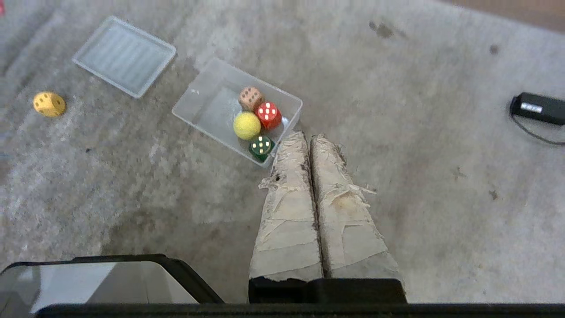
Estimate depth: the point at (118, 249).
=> It's 655 mm away.
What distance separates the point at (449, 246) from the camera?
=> About 593 mm from the camera.
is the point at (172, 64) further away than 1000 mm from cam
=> Nope.
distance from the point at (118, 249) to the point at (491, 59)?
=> Around 1029 mm.
